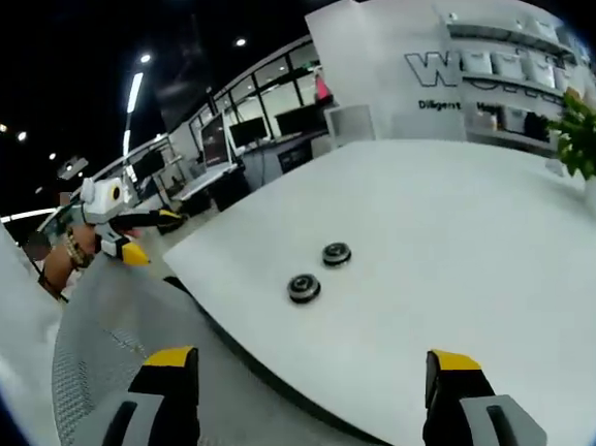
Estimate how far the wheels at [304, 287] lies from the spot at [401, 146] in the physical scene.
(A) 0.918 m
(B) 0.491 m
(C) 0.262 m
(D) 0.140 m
A
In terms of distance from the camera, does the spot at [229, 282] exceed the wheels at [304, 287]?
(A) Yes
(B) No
A
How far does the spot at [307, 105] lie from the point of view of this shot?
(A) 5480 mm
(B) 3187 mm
B
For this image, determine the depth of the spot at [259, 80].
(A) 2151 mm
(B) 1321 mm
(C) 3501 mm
C
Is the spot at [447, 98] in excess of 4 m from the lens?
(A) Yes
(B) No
B
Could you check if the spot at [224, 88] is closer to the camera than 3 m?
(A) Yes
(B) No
B
